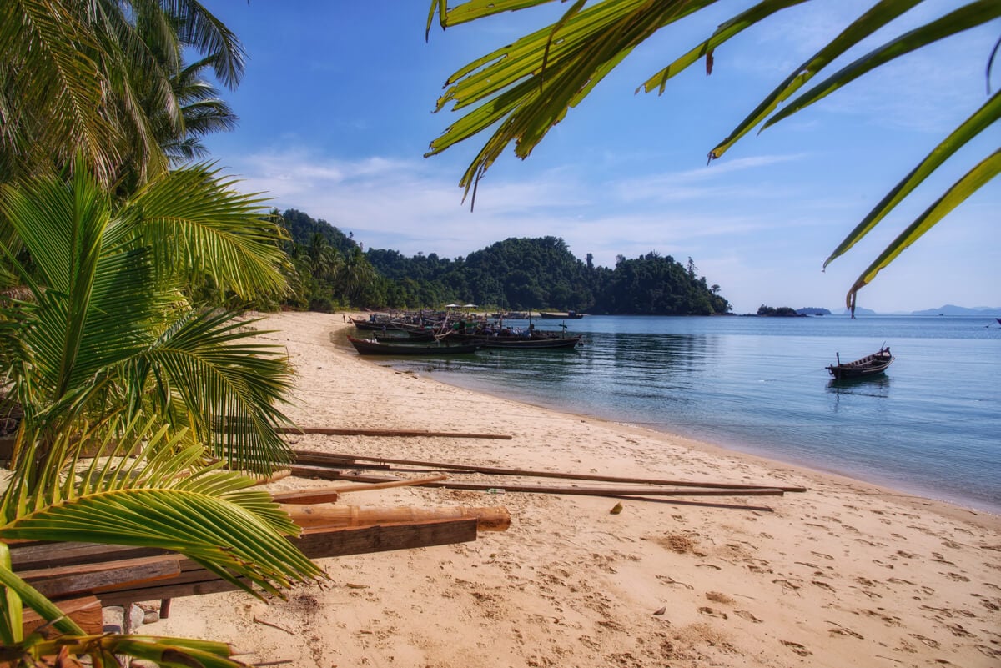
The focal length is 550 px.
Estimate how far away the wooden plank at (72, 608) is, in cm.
206.6
